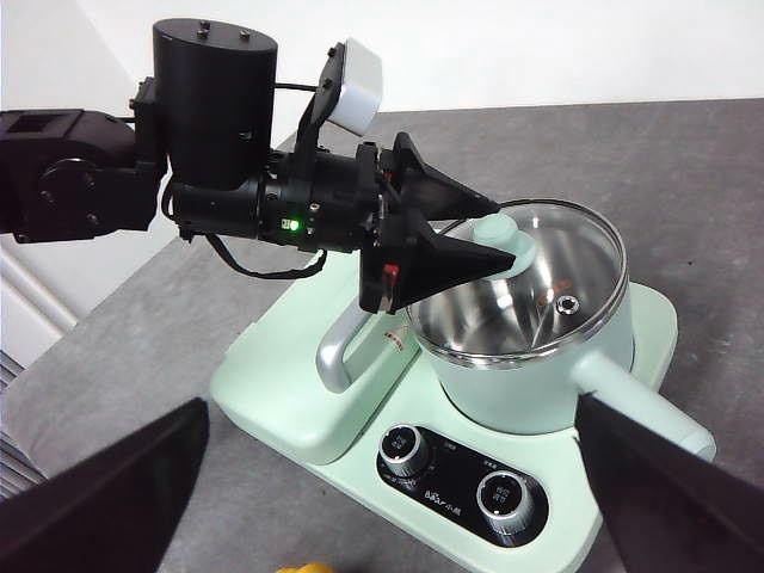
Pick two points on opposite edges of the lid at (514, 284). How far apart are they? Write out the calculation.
Real span ≈ 15.1 cm
Endpoints: (414, 328), (619, 239)
Span in pixels = √((619 − 414)² + (328 − 239)²) = 223 px
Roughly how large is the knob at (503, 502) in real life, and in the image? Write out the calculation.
Real span ≈ 3.2 cm
Endpoints: (481, 512), (528, 493)
Span in pixels = √((528 − 481)² + (512 − 493)²) = 51 px
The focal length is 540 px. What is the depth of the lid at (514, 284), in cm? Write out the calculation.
Depth = focal length × real span / span in pixels = 540 × 15.1 / 223 = 36.6 cm
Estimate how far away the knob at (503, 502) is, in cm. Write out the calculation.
Depth = focal length × real span / span in pixels = 540 × 3.2 / 51 = 33.9 cm
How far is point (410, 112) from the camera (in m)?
0.97
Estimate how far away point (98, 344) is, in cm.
79.5
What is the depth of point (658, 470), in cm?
8.9
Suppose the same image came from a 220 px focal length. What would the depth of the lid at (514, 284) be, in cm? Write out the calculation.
Depth = focal length × real span / span in pixels = 220 × 15.1 / 223 = 14.9 cm
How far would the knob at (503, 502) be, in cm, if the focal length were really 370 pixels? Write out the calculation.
Depth = focal length × real span / span in pixels = 370 × 3.2 / 51 = 23.2 cm
